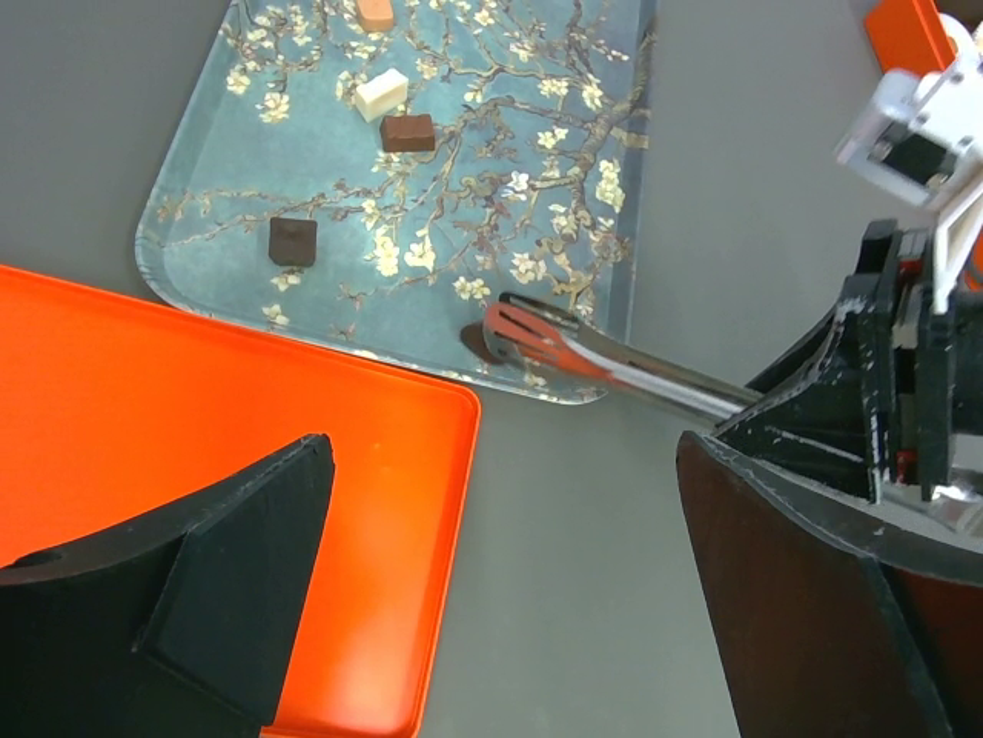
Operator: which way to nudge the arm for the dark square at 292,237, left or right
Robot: left
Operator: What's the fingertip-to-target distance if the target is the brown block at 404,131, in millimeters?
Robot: 315 millimeters
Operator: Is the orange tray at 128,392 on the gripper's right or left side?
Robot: left
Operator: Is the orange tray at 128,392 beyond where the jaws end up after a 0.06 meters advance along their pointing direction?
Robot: yep
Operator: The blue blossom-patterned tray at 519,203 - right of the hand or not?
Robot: yep
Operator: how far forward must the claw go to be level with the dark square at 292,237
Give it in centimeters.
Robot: 20.7 centimeters
